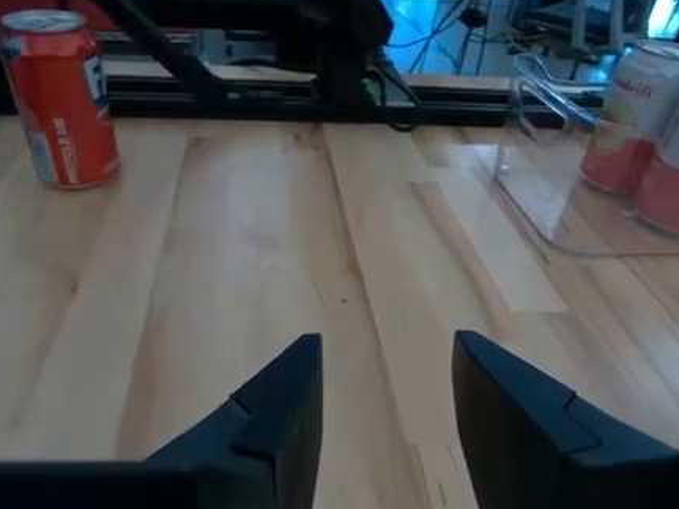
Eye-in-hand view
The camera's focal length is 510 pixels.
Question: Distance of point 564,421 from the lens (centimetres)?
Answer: Roughly 6.7 centimetres

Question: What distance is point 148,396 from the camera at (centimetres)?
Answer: Roughly 26.2 centimetres

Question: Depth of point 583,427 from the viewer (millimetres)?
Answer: Roughly 65 millimetres

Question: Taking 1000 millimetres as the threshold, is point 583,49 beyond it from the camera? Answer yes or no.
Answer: Yes

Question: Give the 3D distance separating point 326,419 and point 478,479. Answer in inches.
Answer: Roughly 7.2 inches

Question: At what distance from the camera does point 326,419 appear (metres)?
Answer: Roughly 0.260 metres

